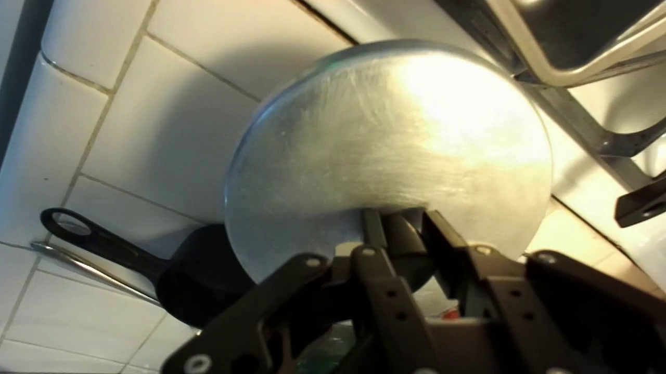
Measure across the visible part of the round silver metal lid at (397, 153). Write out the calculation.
True size ≈ 13.2 cm
Opposite edges: (229, 169), (548, 140)
Size in the image = √((548 - 229)² + (169 - 140)²) = 320 px
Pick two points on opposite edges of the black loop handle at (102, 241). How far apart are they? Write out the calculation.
True size ≈ 1.7 cm
Opposite edges: (96, 254), (108, 231)
Size in the image = √((108 - 96)² + (254 - 231)²) = 26 px
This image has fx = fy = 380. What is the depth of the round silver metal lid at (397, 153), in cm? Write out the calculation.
Distance from the camera = focal length · true size / size in the image = 380 · 13.2 / 320 = 15.7 cm
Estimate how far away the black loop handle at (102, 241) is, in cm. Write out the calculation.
Distance from the camera = focal length · true size / size in the image = 380 · 1.7 / 26 = 24.8 cm
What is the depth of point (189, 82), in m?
0.224
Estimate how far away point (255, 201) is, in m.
0.160
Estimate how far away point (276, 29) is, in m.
0.213
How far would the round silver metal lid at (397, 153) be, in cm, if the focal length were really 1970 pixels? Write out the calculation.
Distance from the camera = focal length · true size / size in the image = 1970 · 13.2 / 320 = 81.3 cm
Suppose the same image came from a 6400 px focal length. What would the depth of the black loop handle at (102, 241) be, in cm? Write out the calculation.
Distance from the camera = focal length · true size / size in the image = 6400 · 1.7 / 26 = 418.5 cm
